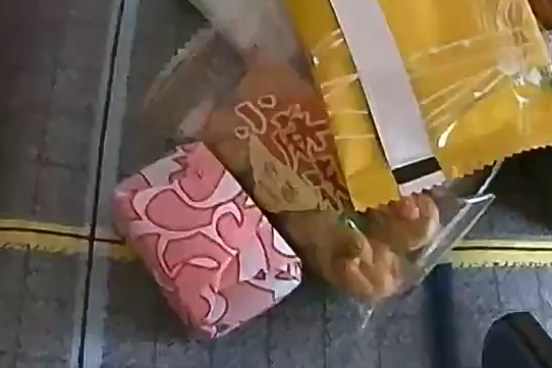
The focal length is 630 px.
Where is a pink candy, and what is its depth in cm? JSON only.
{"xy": [209, 246], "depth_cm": 15.8}
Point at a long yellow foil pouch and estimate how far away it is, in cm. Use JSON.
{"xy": [435, 75], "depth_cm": 15.6}
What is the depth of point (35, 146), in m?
0.193
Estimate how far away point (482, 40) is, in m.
0.159
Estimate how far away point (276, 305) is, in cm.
17.5
